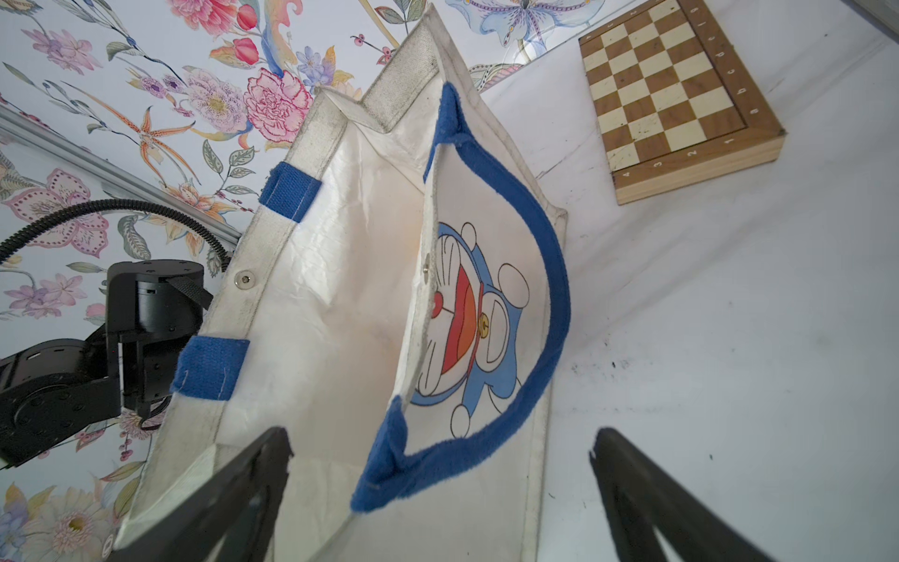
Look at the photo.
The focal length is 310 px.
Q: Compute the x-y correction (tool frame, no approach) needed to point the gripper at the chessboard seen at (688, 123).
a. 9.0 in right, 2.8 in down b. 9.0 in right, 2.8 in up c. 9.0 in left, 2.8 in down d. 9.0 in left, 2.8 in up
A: b.
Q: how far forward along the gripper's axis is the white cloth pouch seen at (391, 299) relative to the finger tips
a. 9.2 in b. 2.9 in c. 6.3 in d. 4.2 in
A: a.
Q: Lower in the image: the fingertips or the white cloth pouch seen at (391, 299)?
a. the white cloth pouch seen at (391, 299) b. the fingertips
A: b.
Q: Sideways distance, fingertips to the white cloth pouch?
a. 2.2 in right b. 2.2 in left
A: b.
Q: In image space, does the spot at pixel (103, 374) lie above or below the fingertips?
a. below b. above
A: b.
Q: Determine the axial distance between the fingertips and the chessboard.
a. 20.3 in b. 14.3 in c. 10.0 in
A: c.
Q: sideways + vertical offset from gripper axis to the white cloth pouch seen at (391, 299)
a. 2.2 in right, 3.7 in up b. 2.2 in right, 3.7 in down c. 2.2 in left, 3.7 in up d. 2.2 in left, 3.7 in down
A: d.
